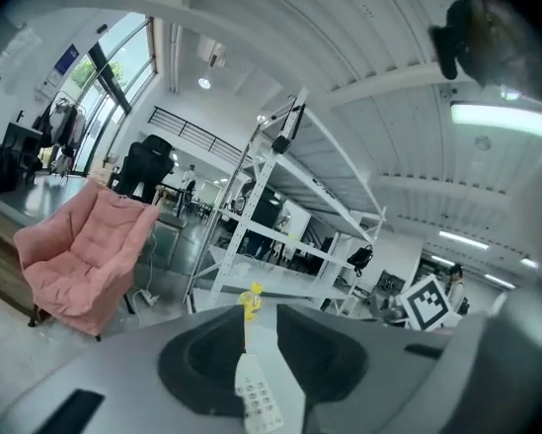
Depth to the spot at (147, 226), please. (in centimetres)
76.8 cm

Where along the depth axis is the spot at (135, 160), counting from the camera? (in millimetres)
1125 mm

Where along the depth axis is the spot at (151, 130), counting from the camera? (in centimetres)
468.2 cm

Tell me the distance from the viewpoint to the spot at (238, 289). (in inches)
61.9 in

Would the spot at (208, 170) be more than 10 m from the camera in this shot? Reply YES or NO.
NO

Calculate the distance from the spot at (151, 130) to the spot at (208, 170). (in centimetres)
311.4 cm

